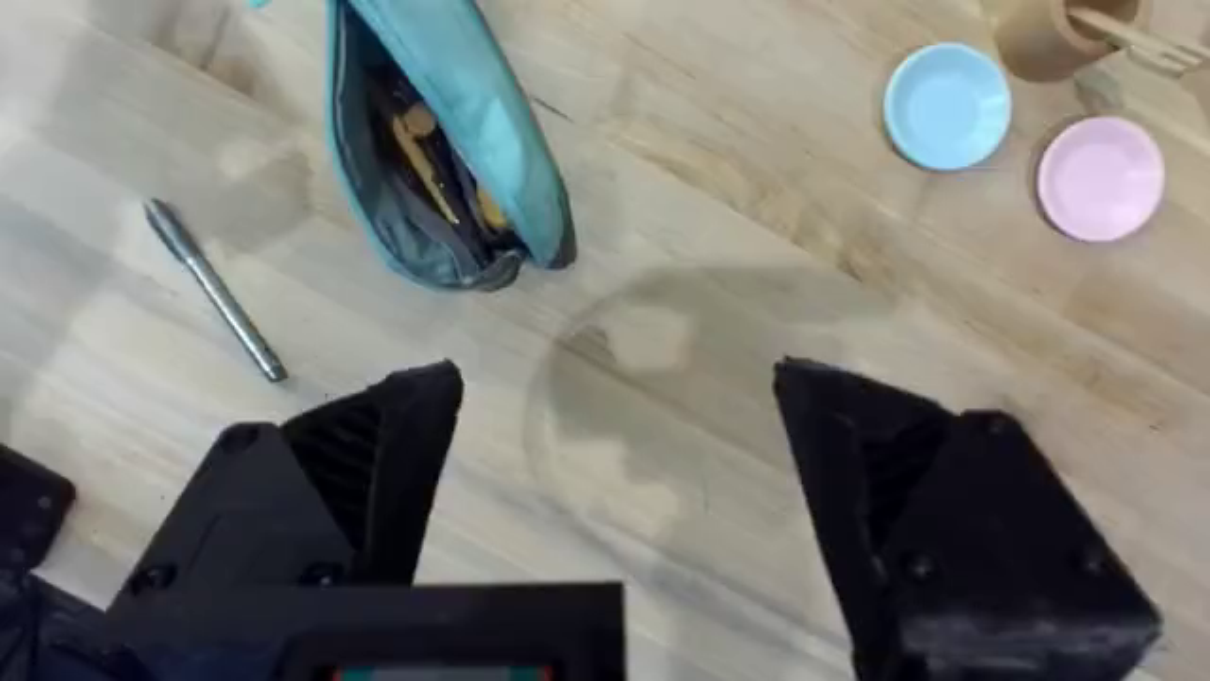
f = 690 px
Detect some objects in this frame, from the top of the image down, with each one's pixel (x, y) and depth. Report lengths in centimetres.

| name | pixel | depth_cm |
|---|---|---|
| wooden cup | [1038, 40] | 41.2 |
| blue round plate | [948, 106] | 44.0 |
| teal pencil case | [443, 159] | 43.1 |
| pink round plate | [1101, 180] | 44.5 |
| silver pen | [161, 218] | 45.0 |

